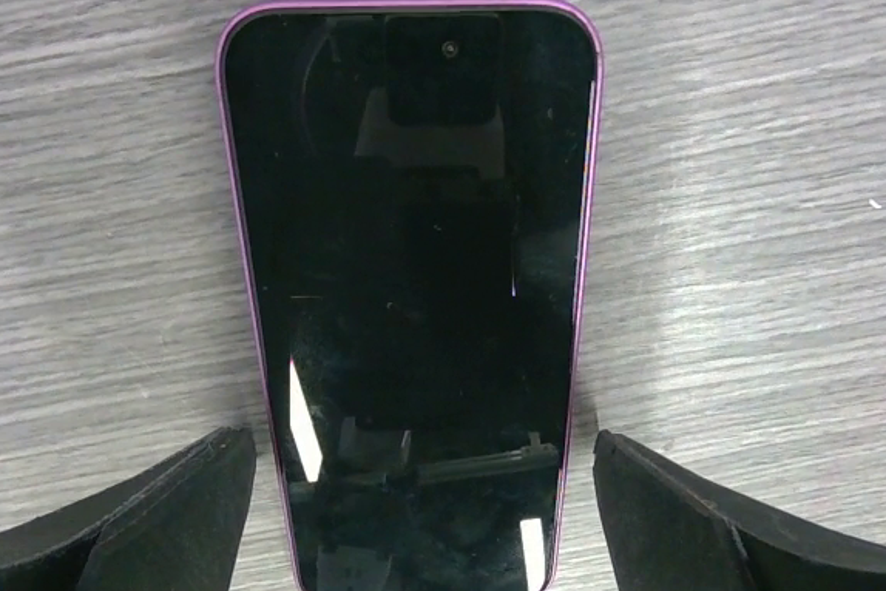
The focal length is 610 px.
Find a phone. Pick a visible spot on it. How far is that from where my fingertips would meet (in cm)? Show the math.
Where the fingertips would meet: at (423, 441), depth: about 14.9 cm
Phone: at (412, 139), depth: about 11.5 cm
Forward = object depth - fingertip depth = 11.5 - 14.9 = -3.4 cm
Right of the fingertips: about -0.1 cm
Down from the fingertips: about -6.2 cm
Straight-line distance = sqrt(forward^2 + right^2 + down^2) = sqrt((-3.4)^2 + (-0.1)^2 + (-6.2)^2) = 7.1 cm
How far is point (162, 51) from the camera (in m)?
0.12
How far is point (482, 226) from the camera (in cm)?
12.3
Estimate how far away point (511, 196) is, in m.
0.12
